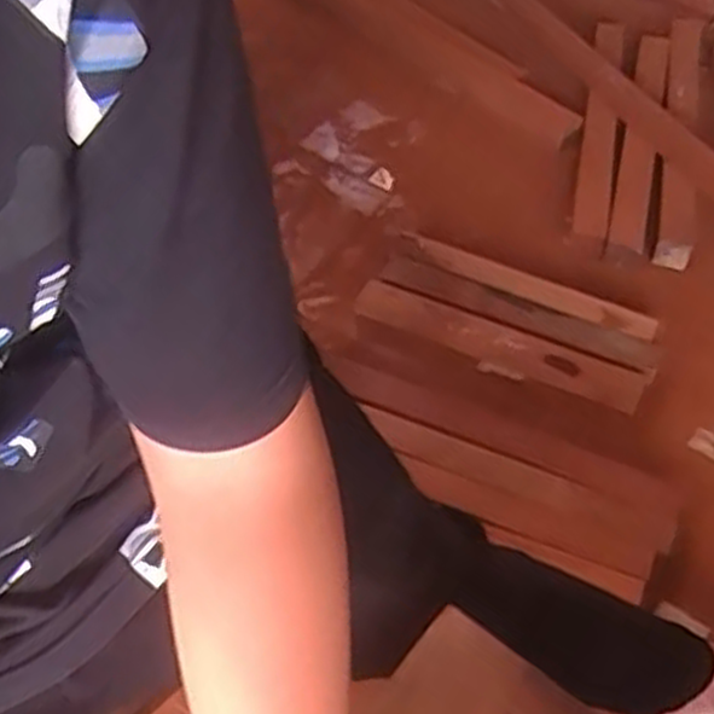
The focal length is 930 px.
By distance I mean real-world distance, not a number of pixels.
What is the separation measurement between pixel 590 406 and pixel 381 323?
1.097 feet

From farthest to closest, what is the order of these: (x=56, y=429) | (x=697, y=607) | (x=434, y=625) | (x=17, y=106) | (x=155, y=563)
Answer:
(x=697, y=607) > (x=434, y=625) > (x=155, y=563) > (x=56, y=429) > (x=17, y=106)

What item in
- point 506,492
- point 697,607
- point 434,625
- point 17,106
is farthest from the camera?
point 506,492

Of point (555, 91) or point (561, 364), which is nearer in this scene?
point (561, 364)

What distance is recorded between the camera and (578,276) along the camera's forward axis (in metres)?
1.537

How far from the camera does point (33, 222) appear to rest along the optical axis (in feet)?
0.880

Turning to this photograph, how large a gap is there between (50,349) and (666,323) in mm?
1268

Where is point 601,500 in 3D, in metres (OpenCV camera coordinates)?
(0.309, 0.182, 1.184)

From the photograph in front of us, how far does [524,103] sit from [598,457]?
0.773m

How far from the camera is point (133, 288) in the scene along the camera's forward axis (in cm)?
29.3

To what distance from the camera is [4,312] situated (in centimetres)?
29.3

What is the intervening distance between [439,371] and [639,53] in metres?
0.909

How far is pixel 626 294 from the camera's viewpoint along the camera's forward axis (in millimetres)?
1493

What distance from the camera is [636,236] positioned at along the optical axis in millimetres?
1501

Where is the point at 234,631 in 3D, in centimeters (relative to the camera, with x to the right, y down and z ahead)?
(-4.8, 10.7, 37.0)

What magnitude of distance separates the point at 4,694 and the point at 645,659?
2.114 ft

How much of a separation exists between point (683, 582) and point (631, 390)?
304 mm

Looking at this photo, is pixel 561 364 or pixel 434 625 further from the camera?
pixel 561 364

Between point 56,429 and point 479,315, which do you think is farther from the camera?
point 479,315

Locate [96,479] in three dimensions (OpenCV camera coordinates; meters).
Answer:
(-0.114, 0.053, 0.413)

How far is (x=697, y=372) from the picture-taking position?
1.402 metres

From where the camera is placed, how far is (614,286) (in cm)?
150.1

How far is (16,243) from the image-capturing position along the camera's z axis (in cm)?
27.2
